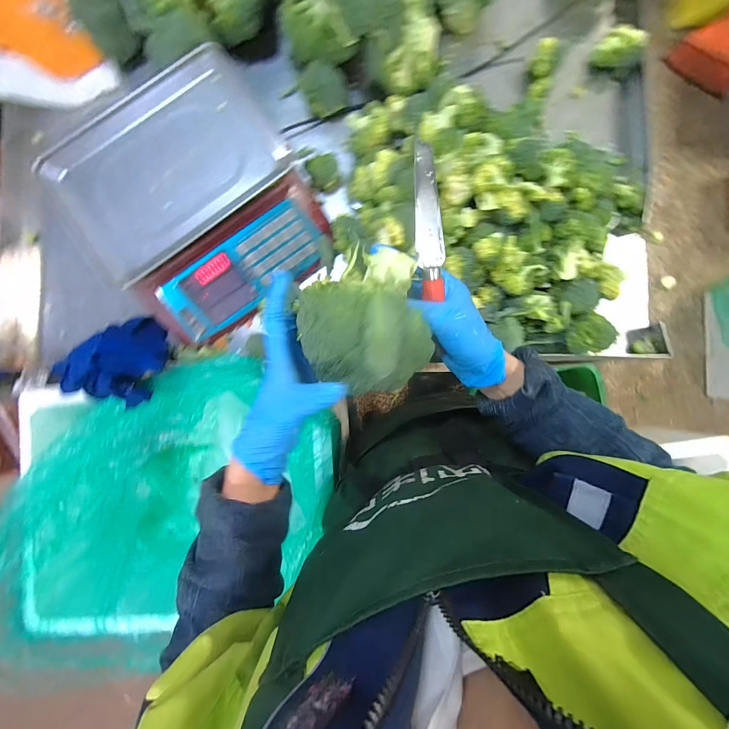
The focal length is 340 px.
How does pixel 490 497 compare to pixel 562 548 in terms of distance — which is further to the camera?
pixel 490 497

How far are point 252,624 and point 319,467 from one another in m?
0.27

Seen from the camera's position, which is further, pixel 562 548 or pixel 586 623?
pixel 562 548

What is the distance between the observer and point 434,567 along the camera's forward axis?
205mm

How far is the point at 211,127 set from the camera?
1.669 feet

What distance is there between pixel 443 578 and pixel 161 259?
1.809 ft

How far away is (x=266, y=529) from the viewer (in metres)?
0.33

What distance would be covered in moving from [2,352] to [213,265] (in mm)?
425

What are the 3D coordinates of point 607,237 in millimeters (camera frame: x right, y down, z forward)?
(410, -214, 567)

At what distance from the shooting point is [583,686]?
0.486 feet

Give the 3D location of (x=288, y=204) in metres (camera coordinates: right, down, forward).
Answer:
(-0.121, -0.254, 0.533)

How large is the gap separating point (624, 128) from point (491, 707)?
834 mm

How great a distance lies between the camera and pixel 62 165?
1.651ft

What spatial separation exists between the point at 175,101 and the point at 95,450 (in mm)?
592

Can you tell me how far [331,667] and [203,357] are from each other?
492mm

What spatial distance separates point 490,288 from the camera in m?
0.52

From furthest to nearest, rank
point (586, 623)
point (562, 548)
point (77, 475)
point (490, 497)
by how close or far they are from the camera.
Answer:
point (77, 475) → point (490, 497) → point (562, 548) → point (586, 623)

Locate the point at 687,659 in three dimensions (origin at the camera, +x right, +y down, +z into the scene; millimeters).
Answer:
(138, 126, 144)

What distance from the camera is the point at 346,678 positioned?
0.18m

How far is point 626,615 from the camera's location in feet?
0.54

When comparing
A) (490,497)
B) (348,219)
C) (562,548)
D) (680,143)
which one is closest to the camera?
(562,548)

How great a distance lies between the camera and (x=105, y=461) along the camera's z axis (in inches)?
24.35

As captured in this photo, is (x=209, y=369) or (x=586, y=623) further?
(x=209, y=369)
